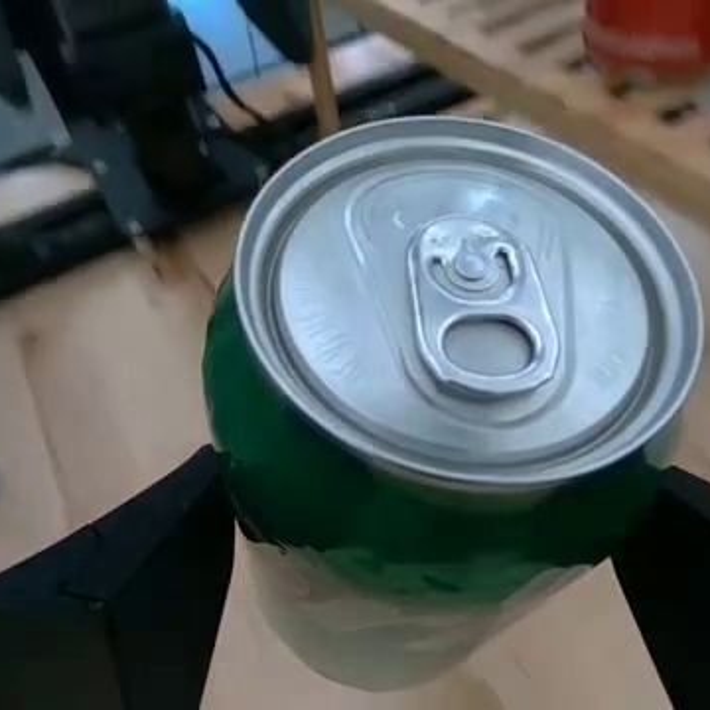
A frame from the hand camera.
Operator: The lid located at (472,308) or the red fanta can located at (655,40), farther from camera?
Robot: The red fanta can.
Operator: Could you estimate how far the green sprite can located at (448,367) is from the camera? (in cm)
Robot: 7 centimetres.
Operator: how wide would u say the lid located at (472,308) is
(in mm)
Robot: 58 millimetres.
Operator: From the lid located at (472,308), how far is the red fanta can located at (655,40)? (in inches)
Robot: 9 inches.
